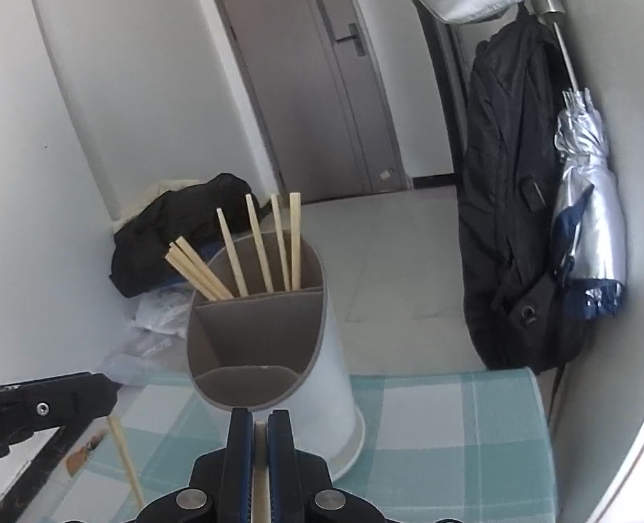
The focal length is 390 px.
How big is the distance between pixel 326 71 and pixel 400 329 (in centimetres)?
173.6

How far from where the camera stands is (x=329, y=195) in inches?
102.12

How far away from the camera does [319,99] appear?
7.539ft

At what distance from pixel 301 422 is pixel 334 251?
5.097 feet

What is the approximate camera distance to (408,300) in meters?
1.272

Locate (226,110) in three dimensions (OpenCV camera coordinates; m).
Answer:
(-0.541, -0.931, 2.201)

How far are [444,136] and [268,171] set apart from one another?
1150mm

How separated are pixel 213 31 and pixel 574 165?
245.2cm

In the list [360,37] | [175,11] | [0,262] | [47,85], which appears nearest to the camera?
[0,262]

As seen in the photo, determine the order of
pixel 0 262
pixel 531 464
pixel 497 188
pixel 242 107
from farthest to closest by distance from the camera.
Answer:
1. pixel 242 107
2. pixel 0 262
3. pixel 497 188
4. pixel 531 464

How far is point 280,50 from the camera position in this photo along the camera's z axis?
2189mm

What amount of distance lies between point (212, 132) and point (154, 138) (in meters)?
0.531

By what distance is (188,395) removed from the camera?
0.406 m

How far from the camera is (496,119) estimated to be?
1.157 ft

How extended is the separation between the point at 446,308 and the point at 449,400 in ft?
2.943

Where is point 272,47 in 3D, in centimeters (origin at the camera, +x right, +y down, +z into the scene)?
(-25.7, -135.1, 218.7)

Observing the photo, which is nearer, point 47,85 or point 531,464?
point 531,464

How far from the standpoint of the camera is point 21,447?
0.751 meters

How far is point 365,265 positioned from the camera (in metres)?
1.585

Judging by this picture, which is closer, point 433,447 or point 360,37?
point 433,447

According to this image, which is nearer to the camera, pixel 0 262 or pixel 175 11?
pixel 0 262

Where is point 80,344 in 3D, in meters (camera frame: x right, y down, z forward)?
(-0.748, 0.244, 1.032)

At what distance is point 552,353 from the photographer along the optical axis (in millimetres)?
430
